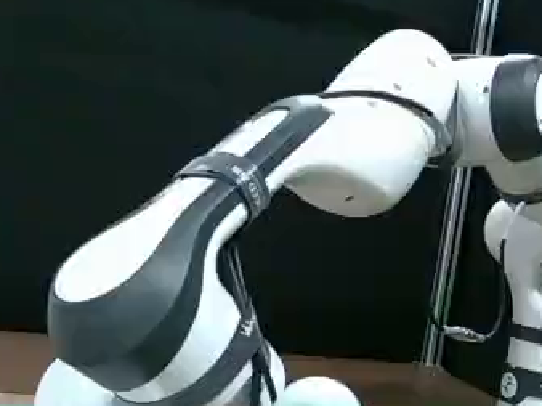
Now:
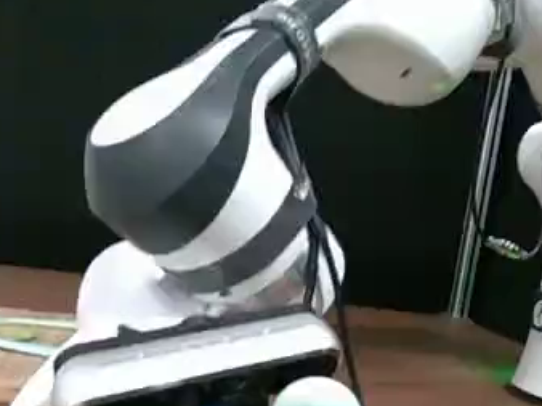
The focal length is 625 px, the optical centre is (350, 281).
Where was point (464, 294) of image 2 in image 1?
[436, 344]
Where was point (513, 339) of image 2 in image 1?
[485, 392]
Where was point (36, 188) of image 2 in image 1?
[9, 253]
